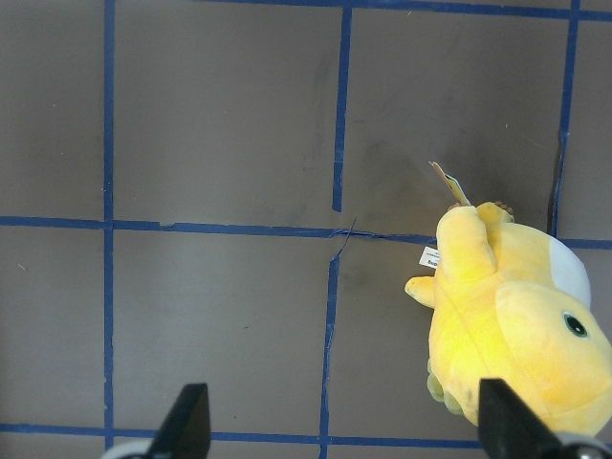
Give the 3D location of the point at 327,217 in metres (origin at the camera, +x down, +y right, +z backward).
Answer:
(-0.015, 0.022, -0.476)

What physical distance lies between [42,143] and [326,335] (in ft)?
1.198

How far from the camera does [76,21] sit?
45.5 centimetres

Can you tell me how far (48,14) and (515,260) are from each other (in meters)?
0.504

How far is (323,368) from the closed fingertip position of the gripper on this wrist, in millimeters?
345

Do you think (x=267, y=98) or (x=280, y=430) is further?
(x=280, y=430)

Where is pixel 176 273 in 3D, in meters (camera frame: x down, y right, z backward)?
(0.045, -0.142, -0.481)

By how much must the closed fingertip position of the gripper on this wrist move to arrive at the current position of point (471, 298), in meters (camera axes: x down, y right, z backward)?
(-0.008, 0.109, -0.168)

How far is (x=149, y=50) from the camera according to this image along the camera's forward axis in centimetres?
45.8

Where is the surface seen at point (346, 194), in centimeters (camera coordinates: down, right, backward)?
(-3.9, 4.2, -47.4)

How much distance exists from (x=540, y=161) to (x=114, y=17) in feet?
1.544

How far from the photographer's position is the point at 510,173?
0.473 meters

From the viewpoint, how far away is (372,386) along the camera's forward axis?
1.623 ft

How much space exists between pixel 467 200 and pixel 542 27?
0.647 ft

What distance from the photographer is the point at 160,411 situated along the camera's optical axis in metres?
0.495

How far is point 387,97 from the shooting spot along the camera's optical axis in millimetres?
465

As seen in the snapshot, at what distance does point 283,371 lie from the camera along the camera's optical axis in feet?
1.615

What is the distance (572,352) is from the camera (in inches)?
10.86

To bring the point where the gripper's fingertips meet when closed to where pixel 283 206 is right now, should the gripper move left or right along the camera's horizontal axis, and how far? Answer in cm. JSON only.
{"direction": "left", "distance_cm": 3.8}

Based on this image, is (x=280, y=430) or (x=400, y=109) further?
(x=280, y=430)

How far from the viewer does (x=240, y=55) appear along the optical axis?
18.09 inches

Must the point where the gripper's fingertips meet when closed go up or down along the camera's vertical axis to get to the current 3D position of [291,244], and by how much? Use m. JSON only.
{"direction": "up", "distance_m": 0.043}

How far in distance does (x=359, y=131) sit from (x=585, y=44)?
25.4 cm

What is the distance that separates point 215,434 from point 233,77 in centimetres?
39.1
